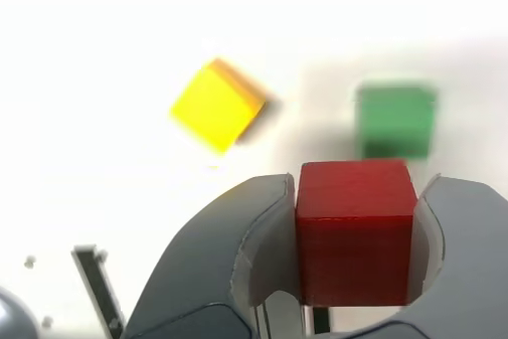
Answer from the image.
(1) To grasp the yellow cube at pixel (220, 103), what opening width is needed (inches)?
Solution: 1.6 inches.
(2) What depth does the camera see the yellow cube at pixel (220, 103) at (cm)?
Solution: 22.3 centimetres.
